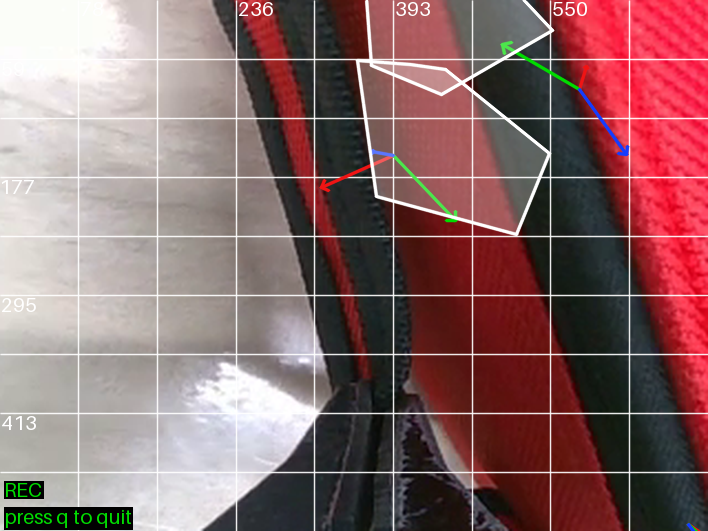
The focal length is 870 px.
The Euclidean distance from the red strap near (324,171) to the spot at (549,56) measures 5.4 centimetres.
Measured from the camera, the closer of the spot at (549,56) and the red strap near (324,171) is the spot at (549,56).
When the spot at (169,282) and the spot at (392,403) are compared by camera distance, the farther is the spot at (169,282).
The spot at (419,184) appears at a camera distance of 12.0 centimetres.
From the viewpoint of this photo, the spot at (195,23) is 16.1 centimetres away.
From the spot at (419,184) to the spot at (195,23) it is 6.5 centimetres.
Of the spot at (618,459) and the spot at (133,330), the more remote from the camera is the spot at (133,330).
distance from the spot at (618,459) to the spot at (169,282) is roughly 9.7 centimetres
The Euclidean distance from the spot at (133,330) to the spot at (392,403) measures 5.8 centimetres.
